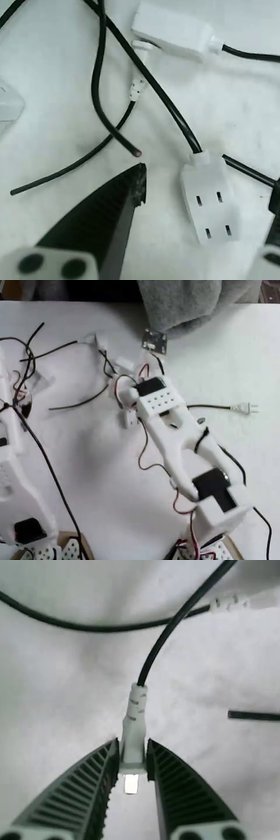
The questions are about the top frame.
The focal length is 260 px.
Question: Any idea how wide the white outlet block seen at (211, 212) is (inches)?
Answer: 1.2 inches.

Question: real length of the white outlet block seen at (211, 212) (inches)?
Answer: 2.3 inches.

